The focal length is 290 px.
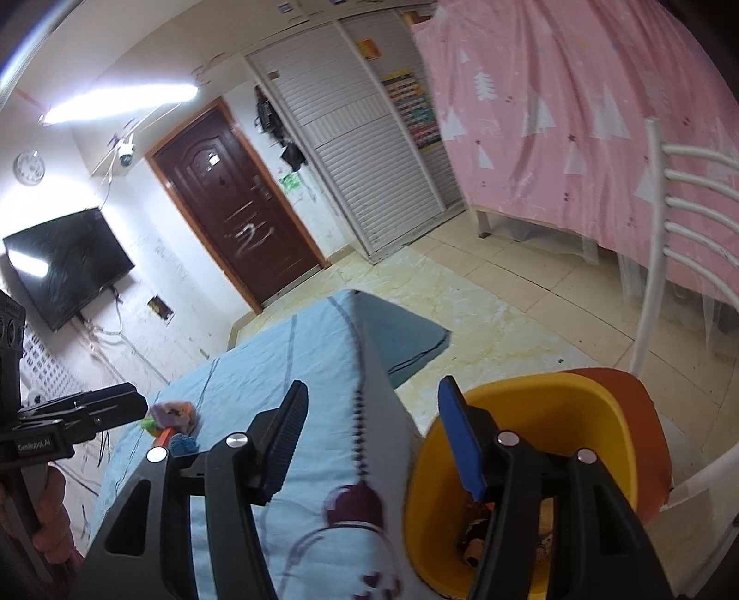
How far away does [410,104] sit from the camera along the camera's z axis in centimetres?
178.3

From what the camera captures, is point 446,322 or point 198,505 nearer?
point 198,505

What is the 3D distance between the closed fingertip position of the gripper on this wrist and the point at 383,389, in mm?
137

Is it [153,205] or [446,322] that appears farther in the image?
[153,205]

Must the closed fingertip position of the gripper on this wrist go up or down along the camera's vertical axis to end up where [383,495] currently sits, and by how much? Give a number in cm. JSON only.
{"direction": "down", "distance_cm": 7.9}

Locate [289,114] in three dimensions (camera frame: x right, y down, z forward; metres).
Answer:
(-0.564, -1.384, 1.539)

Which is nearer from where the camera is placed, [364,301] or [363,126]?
[364,301]

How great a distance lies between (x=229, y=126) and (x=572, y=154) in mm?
2577

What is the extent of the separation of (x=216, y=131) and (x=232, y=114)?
0.21 meters

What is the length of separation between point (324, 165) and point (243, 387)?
1886mm

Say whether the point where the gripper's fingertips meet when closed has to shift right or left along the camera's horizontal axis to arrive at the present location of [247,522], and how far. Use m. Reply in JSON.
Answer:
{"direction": "left", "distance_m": 0.029}

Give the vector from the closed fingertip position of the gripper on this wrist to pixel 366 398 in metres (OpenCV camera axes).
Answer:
(-0.005, 0.030, 0.090)

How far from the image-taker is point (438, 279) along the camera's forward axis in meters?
1.67

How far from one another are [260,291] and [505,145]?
243.3 centimetres

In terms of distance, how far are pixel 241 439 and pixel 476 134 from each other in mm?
1631

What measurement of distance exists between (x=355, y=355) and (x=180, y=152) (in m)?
2.78

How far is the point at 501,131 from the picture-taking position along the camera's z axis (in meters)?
1.06

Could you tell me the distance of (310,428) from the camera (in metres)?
0.20

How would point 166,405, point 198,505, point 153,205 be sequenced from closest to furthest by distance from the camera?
1. point 198,505
2. point 166,405
3. point 153,205

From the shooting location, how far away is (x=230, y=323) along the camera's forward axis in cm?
265.7

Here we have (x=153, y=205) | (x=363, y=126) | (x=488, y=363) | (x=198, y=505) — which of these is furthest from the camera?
(x=153, y=205)

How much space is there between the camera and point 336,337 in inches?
11.24

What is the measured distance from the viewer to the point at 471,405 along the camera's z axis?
0.28 meters

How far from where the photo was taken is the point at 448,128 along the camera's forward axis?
136.8 cm

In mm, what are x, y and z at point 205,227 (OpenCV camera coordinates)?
(-1543, -812, 2224)

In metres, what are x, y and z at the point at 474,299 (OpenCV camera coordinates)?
(0.523, -0.078, 1.383)

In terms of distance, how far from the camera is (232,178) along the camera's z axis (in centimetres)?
212.9
